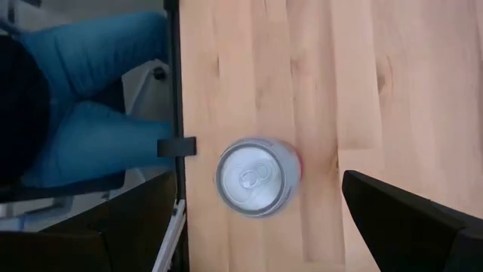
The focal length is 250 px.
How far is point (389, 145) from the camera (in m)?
0.255
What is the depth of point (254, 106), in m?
0.301
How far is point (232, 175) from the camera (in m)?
0.174
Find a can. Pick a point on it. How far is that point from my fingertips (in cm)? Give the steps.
Where the fingertips would meet: pixel (263, 179), depth ≈ 10.9 cm
Can: pixel (259, 172), depth ≈ 16.9 cm
Forward = object depth − fingertip depth = 16.9 − 10.9 = 6.0 cm
Right of the fingertips ≈ 0.3 cm
Down from the fingertips ≈ 0.5 cm
Distance = √(forward² + right² + down²) = √(6.0² + 0.3² + 0.5²) = 6.0 cm
